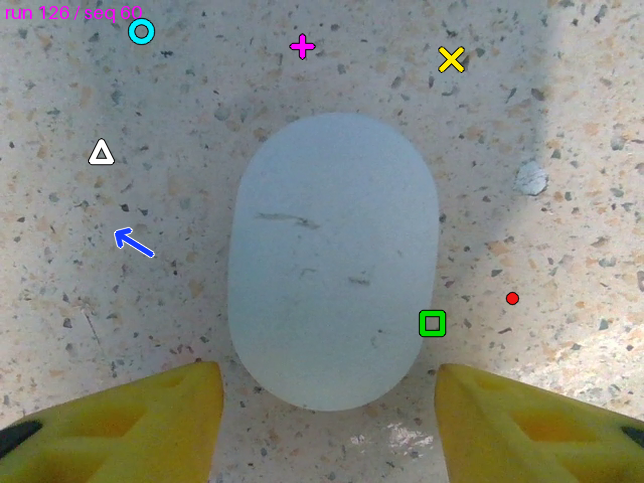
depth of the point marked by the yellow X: 9.4cm
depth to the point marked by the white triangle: 10.2cm
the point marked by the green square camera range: 10.0cm
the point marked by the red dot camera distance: 9.8cm
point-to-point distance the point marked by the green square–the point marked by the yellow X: 6.5cm
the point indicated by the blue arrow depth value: 10.4cm
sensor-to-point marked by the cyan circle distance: 9.9cm
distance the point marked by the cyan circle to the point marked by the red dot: 11.6cm
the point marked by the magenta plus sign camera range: 9.6cm
